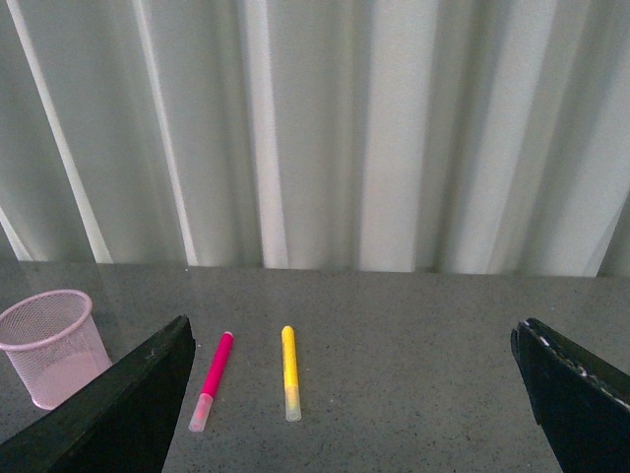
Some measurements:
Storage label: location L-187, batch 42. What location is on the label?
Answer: The location on the label is L-187.
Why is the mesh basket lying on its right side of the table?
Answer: The mesh basket is actually on the left side of the table.
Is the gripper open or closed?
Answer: The gripper is open.
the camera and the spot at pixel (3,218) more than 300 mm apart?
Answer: yes
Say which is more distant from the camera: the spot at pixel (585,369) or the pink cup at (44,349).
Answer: pink cup at (44,349)
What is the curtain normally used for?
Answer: Blocking light or giving privacy
